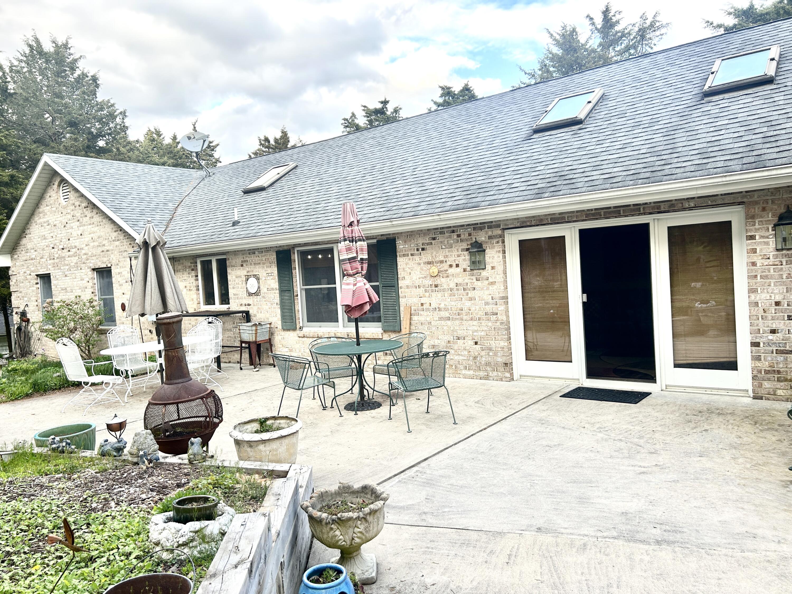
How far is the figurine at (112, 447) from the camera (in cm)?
505.6
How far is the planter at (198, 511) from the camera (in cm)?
281.9
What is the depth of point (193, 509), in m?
2.766
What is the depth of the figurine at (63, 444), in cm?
448.8
